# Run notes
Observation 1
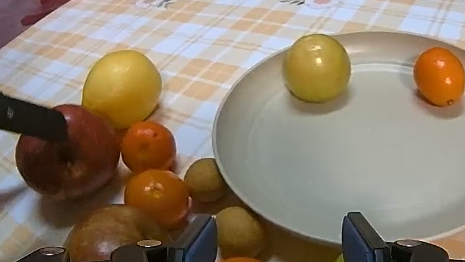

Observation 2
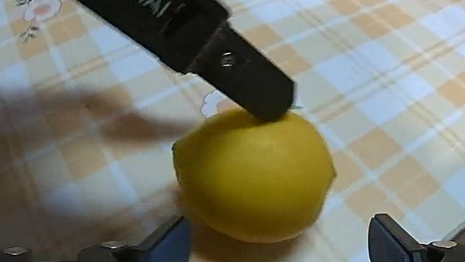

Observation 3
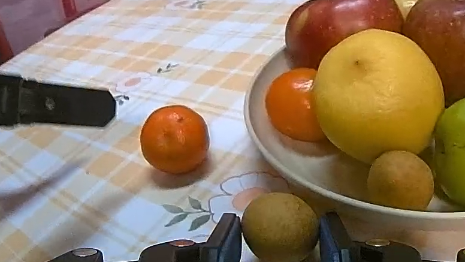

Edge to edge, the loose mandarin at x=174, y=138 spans 0.036 meters.
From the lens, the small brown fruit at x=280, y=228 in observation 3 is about 0.133 meters away.
